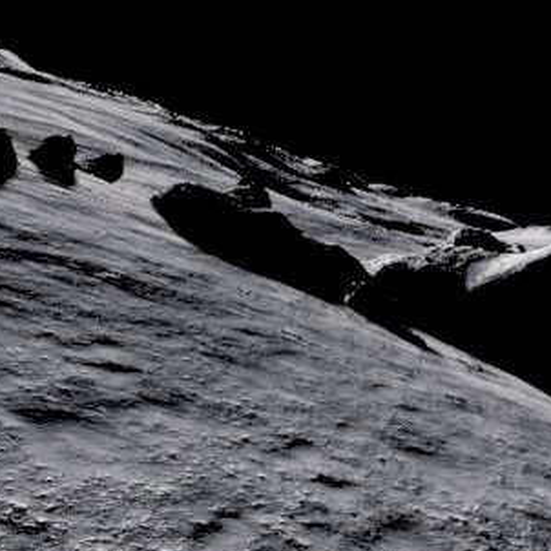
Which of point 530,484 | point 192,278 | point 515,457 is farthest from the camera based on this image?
point 192,278

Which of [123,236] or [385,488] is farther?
[123,236]

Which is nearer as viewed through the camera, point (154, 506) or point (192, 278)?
point (154, 506)

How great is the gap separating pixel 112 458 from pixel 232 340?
18.1 feet

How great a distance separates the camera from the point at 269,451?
8.80 metres

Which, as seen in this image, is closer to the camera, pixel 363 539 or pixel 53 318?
pixel 363 539

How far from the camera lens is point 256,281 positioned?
18.8m

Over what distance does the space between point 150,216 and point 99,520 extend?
18.8 metres

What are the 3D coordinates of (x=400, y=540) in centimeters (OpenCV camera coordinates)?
(167, 352, 737)

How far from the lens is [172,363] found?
10.9 m

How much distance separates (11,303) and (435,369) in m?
10.3

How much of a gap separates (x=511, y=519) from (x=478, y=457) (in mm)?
1994

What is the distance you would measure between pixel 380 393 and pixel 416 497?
392 centimetres

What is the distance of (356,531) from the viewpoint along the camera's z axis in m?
7.34

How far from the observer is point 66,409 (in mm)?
8541

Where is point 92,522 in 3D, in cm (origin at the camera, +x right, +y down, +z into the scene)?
(-188, 264, 645)

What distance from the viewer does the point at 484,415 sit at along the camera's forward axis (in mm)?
13149

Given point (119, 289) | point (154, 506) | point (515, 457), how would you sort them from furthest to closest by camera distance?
point (119, 289) > point (515, 457) > point (154, 506)

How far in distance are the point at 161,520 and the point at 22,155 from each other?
2382 centimetres

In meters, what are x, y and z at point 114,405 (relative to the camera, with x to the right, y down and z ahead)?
(-2.28, 1.96, 8.97)

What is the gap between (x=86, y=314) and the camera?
1211cm

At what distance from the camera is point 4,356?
9.57 meters

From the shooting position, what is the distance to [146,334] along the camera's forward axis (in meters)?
12.0
